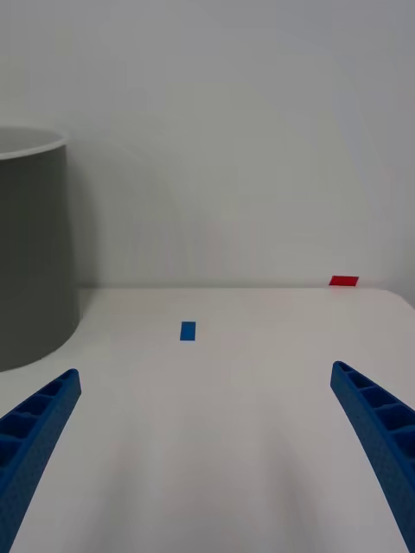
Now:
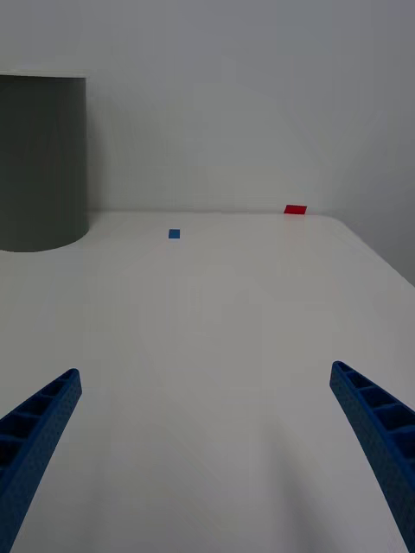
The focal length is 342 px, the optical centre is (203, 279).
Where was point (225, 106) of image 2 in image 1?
[256, 161]
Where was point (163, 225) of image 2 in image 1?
[174, 313]
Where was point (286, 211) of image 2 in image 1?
[332, 283]
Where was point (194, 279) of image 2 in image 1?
[211, 432]
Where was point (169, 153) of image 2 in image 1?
[183, 218]
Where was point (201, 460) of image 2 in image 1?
out of view
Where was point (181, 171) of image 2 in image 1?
[197, 239]
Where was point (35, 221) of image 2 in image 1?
out of view
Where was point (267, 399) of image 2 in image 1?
out of view
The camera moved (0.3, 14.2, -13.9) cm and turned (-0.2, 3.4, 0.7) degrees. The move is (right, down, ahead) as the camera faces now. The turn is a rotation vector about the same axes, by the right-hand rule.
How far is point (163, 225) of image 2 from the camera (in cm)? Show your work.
In image 1: (174, 313)
Lens distortion: small
Corrected for the turn = (174, 313) rotated by (0.2, -3.4, -0.7) degrees = (154, 312)
Disparity in y = 312 - 225 = 87 px
Pixels from centre = 312 - 279 = 33 px
Depth = (focal length × move down - pixels from centre × move ahead) / disparity = (342 × 14.2 - 33 × (-13.9)) / 87 = (4856.4 - (-458.7)) / 87 = 5315.1 / 87 = 61.1 cm
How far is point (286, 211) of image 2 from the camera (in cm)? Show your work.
In image 1: (332, 283)
Lens distortion: small
Corrected for the turn = (332, 283) rotated by (0.2, -3.4, -0.7) degrees = (309, 280)
Disparity in y = 280 - 211 = 69 px
Pixels from centre = 280 - 279 = 1 px
Depth = (focal length × move down - pixels from centre × move ahead) / disparity = (342 × 14.2 - 1 × (-13.9)) / 69 = (4856.4 - (-13.9)) / 69 = 4870.3 / 69 = 70.6 cm
